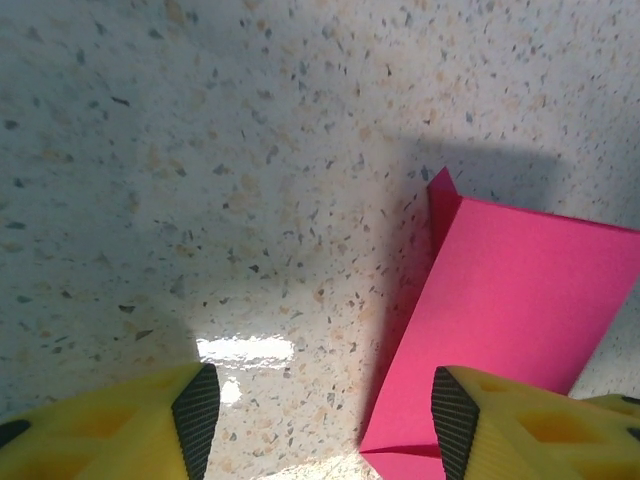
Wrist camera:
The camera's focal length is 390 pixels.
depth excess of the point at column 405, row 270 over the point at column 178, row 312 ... 3.8 centimeters
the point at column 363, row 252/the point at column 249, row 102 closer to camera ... the point at column 249, row 102
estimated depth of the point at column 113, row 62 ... 7.5 centimeters
